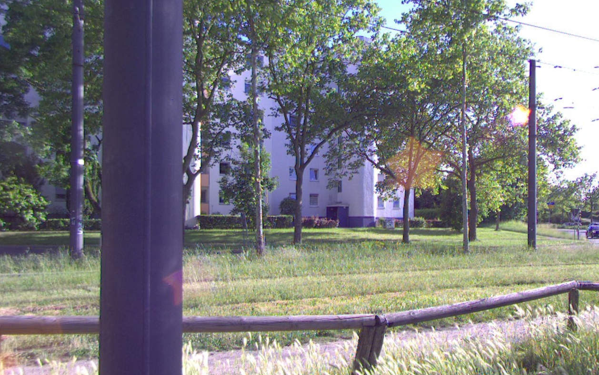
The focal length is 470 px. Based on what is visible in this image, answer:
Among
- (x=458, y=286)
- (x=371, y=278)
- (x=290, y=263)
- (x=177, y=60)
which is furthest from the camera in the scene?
(x=290, y=263)

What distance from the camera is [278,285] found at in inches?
336

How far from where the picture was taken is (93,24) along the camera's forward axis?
1880 millimetres

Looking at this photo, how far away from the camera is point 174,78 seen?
202cm

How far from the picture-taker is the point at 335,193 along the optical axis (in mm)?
54578

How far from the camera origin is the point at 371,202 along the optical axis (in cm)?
5210

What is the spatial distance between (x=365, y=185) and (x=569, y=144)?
23.4 m

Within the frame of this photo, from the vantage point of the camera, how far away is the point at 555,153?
34177mm

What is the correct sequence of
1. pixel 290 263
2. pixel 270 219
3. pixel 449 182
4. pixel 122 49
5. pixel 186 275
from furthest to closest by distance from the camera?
pixel 449 182 → pixel 270 219 → pixel 290 263 → pixel 186 275 → pixel 122 49

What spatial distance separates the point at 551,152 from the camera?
113ft

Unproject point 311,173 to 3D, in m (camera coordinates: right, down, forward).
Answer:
(1.47, -1.54, 55.34)

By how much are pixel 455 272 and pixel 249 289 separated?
511 centimetres

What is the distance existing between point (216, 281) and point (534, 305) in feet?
20.2

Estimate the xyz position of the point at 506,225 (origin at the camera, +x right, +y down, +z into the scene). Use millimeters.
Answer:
(26278, 4646, 57675)

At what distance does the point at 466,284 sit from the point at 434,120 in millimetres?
28034

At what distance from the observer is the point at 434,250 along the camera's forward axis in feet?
49.1

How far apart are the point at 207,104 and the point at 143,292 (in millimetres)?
16523

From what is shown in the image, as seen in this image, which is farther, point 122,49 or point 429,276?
point 429,276

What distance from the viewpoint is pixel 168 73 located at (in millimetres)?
2013

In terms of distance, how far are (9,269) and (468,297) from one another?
29.1 ft

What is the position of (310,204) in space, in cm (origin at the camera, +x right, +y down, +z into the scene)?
(125, 188, 5274)

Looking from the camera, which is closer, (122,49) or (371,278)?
(122,49)

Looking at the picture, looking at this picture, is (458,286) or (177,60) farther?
(458,286)
